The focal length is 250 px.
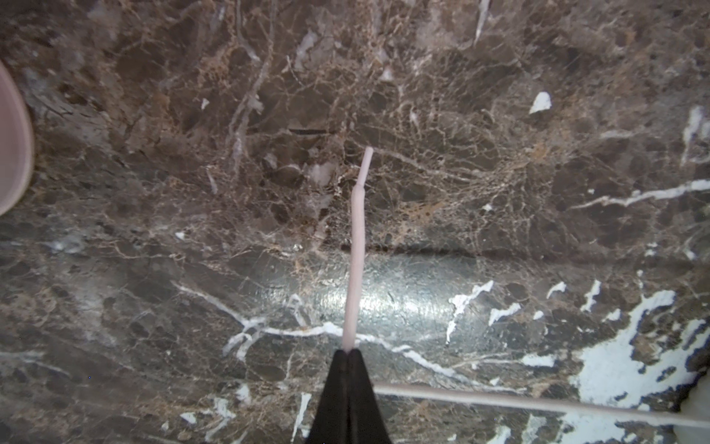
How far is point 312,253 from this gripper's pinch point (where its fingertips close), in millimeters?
56

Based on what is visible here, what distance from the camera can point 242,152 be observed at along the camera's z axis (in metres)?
0.119

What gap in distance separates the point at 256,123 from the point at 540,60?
0.135 metres

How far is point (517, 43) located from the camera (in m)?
0.113

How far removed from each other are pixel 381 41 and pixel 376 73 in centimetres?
1.2

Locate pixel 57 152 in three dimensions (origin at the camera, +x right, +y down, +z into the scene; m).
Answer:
(-0.132, -0.030, 0.114)

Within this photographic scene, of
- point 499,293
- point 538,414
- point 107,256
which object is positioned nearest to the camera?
point 107,256

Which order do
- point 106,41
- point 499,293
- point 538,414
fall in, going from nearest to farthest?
point 106,41 → point 499,293 → point 538,414

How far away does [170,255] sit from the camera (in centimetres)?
13.0

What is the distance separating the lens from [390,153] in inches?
4.84

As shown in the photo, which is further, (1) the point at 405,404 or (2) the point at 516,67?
(1) the point at 405,404

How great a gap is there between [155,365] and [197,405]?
37 mm

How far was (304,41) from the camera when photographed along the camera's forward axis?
0.108m

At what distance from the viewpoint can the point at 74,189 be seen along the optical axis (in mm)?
119

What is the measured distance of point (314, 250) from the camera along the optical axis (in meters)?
0.134

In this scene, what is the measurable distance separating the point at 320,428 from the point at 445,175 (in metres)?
0.112

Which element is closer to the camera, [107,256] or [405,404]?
[107,256]

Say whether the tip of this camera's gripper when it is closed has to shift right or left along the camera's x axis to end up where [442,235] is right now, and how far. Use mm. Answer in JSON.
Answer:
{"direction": "right", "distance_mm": 54}

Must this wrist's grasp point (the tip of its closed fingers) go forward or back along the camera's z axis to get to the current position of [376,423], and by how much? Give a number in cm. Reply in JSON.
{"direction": "back", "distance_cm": 3.3}

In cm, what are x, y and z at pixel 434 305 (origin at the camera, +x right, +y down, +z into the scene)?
(5.3, 4.6, 14.8)

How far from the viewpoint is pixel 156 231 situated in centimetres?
12.7

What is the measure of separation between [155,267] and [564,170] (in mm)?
221

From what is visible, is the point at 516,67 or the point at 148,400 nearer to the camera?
the point at 516,67

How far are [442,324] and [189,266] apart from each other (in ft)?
0.485

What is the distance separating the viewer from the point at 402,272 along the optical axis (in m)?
0.141

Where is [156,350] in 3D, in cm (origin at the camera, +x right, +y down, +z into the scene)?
(-11.1, 7.1, 14.6)

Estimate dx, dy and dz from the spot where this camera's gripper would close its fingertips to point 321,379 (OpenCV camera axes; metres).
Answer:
(-0.014, 0.043, 0.064)
